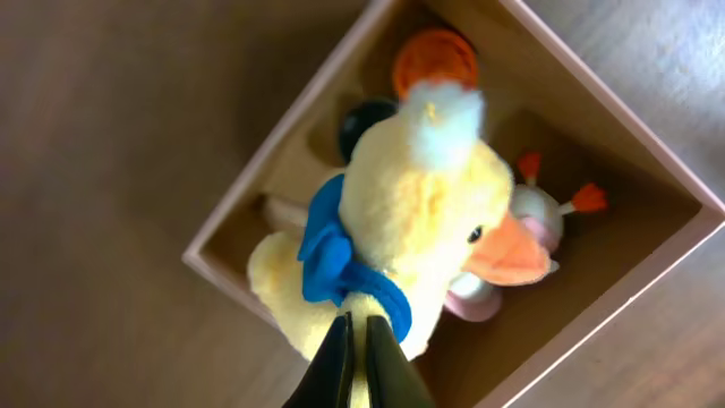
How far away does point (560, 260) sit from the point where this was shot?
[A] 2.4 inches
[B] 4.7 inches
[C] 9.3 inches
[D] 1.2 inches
[C] 9.3 inches
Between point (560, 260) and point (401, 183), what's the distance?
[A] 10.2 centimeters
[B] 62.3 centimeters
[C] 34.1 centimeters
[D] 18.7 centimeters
[D] 18.7 centimeters
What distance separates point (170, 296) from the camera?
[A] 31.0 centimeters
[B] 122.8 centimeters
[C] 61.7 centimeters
[A] 31.0 centimeters
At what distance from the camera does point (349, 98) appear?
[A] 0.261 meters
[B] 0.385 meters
[A] 0.261 meters
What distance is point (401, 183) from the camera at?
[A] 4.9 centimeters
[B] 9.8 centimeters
[B] 9.8 centimeters
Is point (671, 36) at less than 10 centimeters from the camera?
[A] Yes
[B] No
[B] No
